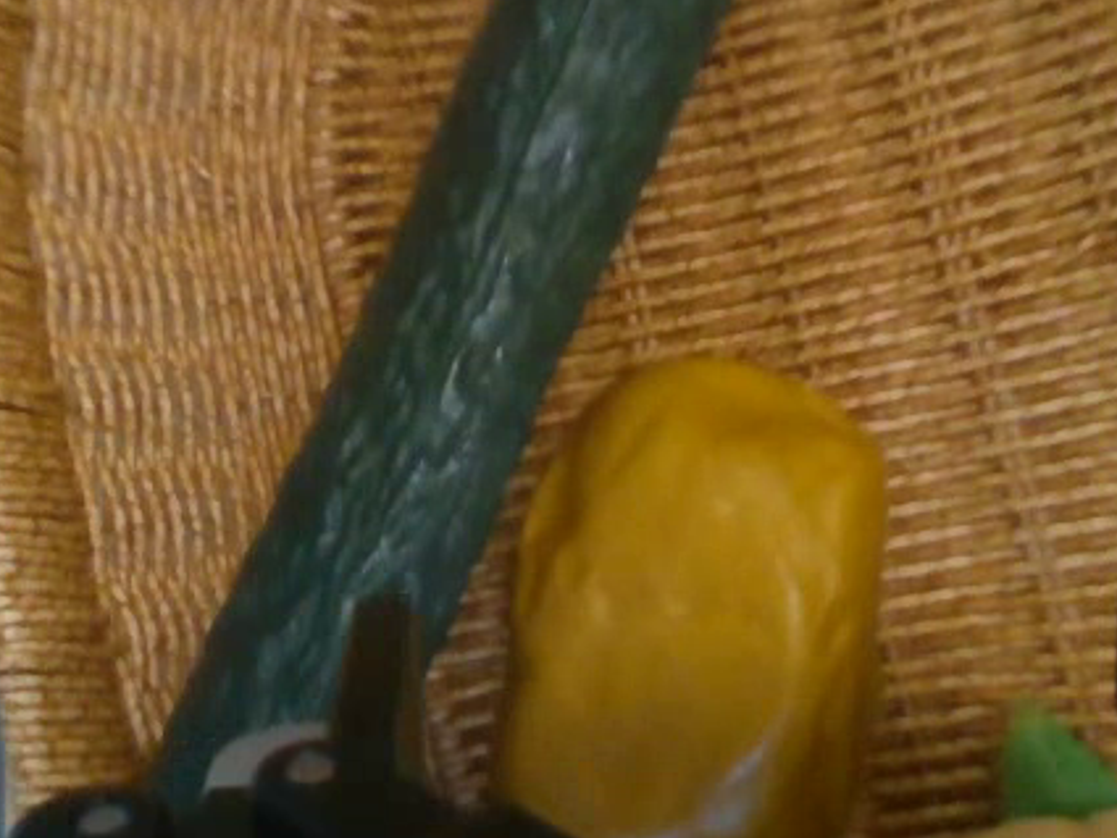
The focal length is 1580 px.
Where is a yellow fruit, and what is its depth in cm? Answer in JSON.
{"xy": [705, 600], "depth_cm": 24.5}
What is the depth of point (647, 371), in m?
0.27
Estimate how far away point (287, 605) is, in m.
0.24
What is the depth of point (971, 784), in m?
0.27
